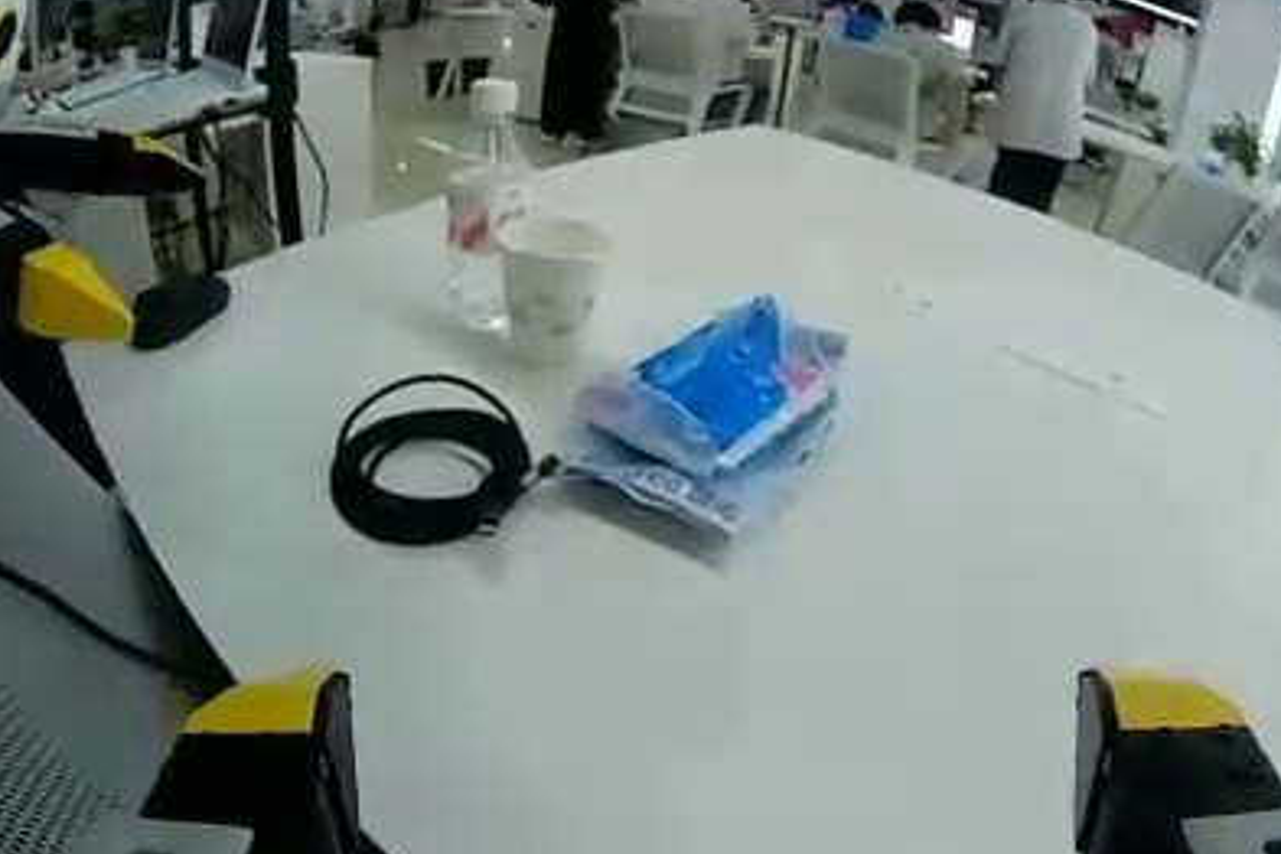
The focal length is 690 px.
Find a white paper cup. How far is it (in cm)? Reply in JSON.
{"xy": [555, 259], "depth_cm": 40.6}
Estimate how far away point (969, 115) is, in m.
2.534
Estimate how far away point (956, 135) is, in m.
2.500
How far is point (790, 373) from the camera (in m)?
0.432
